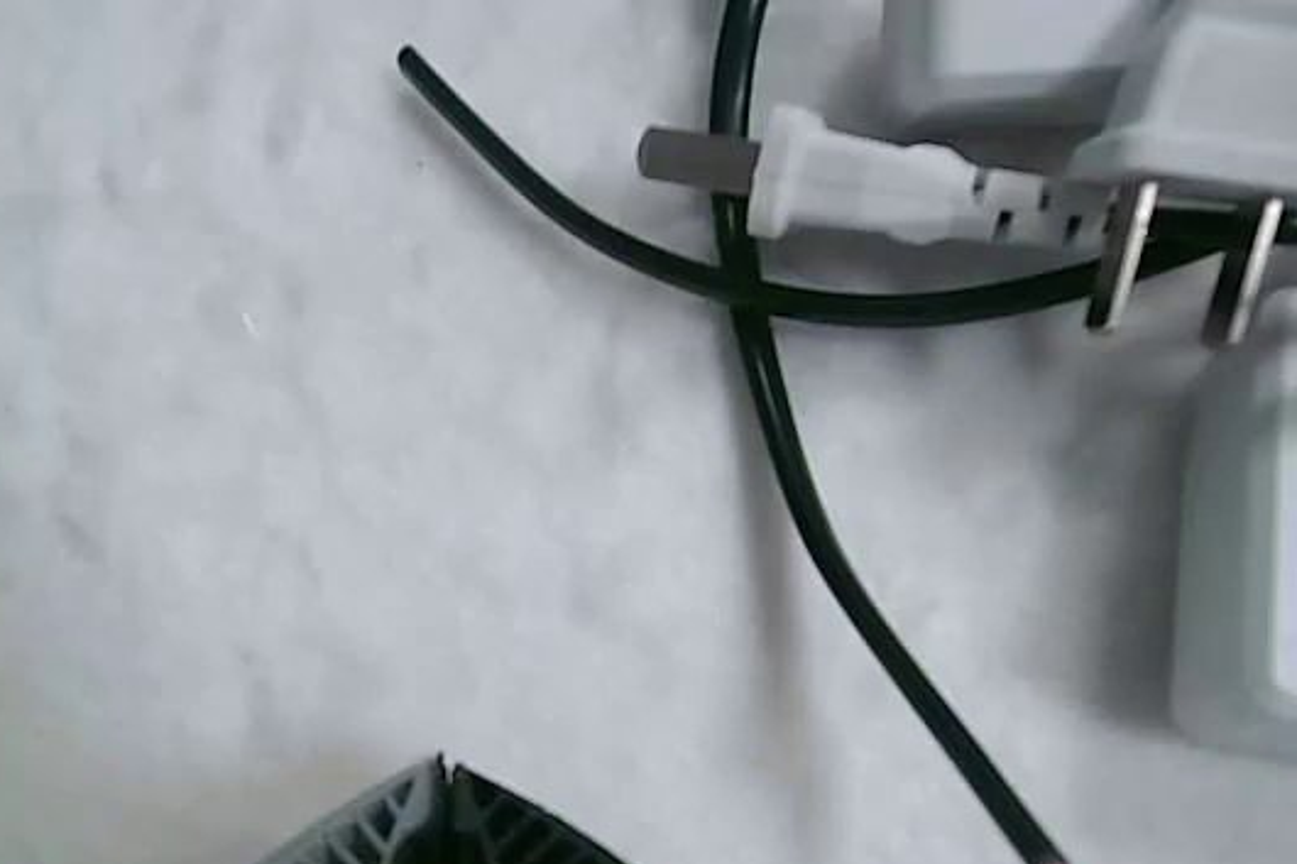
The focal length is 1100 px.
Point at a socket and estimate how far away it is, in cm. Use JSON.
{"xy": [1237, 564], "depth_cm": 12.1}
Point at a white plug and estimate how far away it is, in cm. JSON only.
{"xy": [869, 184], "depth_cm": 12.6}
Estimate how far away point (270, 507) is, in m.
0.153
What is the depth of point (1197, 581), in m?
0.128
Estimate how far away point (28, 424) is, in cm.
16.1
